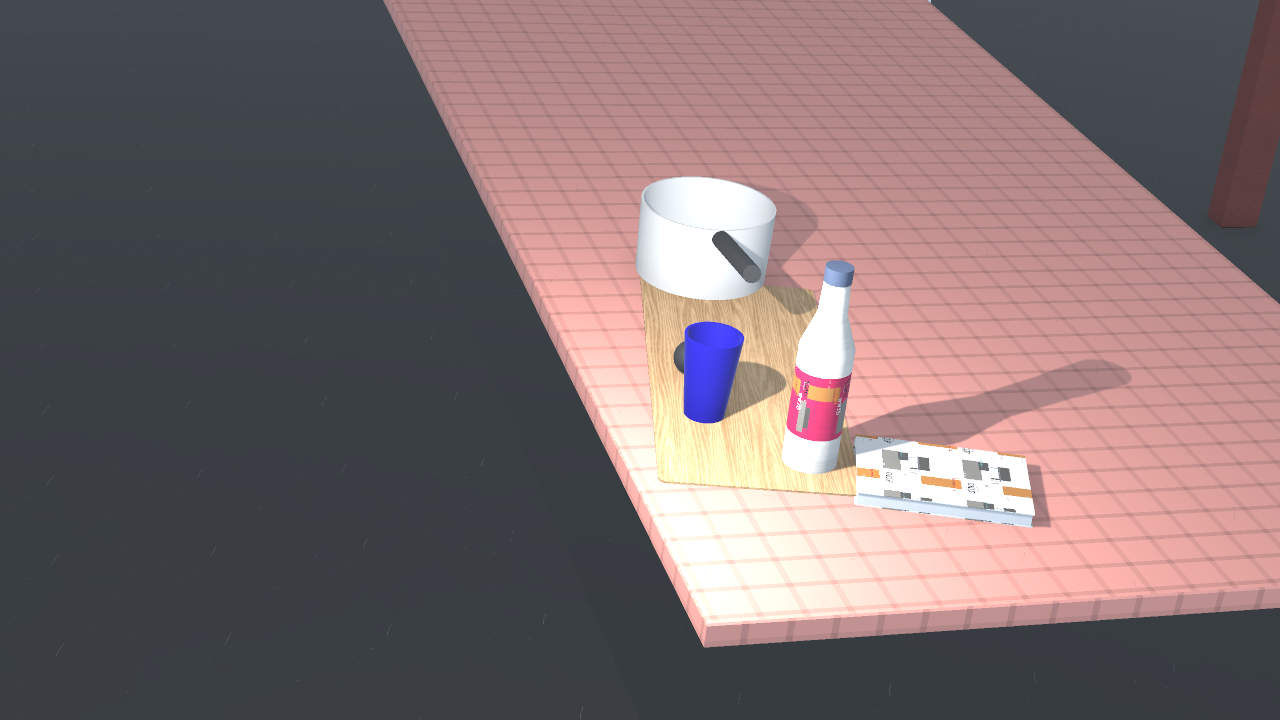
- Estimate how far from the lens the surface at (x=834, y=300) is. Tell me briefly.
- 2.23 m from the camera.
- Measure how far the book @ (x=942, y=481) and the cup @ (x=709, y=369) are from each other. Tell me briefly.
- Approximately 0.28 m.
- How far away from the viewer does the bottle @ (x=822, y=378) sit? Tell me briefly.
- 2.26 m from the camera.
